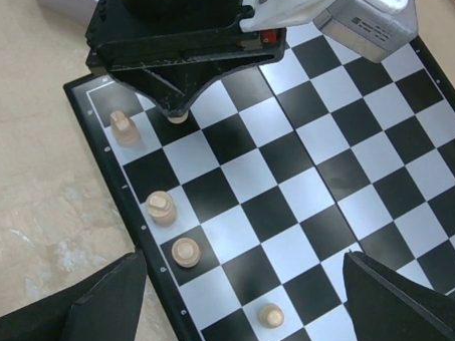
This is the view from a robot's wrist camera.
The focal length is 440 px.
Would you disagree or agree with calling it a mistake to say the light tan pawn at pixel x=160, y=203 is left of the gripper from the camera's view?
disagree

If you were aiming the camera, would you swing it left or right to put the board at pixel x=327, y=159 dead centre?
right

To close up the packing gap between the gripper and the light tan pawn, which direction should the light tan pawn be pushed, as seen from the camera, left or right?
right

